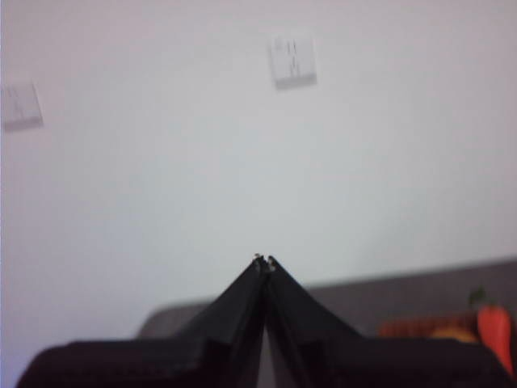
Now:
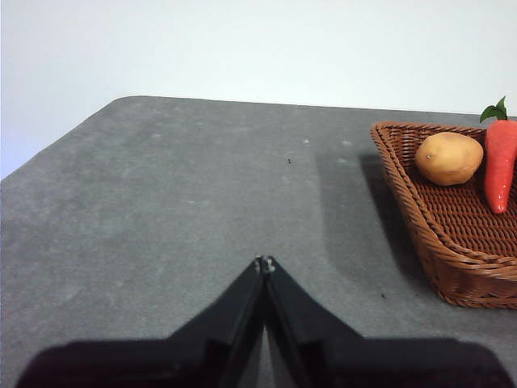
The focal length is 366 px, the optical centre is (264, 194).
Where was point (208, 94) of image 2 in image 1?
hidden
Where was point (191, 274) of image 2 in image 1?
out of view
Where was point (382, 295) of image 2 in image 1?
out of view
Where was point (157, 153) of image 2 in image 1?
out of view
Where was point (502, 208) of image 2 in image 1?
out of view
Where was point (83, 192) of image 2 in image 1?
out of view
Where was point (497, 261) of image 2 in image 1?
out of view
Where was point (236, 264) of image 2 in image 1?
out of view
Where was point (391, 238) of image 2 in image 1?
out of view
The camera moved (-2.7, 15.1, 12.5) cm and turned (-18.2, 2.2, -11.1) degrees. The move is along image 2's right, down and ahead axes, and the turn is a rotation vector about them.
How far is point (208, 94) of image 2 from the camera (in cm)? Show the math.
Same point in image 1: hidden, so can't triangulate
Estimated depth ≈ 73.6 cm
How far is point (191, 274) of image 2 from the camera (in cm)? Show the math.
Same point in image 1: out of view, so can't triangulate
Estimated depth ≈ 31.1 cm
